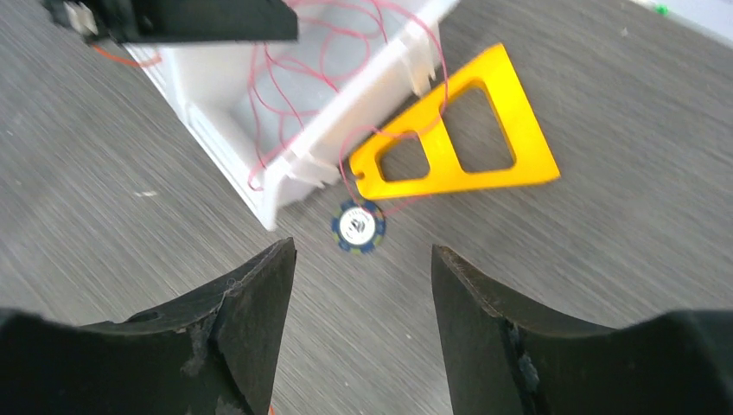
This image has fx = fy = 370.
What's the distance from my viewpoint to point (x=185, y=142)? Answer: 12.7 in
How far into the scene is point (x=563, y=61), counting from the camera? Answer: 9.8 in
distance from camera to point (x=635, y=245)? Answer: 9.0 in
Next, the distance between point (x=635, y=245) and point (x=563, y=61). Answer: 5.0 in
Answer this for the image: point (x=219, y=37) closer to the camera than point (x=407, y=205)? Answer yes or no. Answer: Yes
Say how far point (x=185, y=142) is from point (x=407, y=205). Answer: 8.0 in
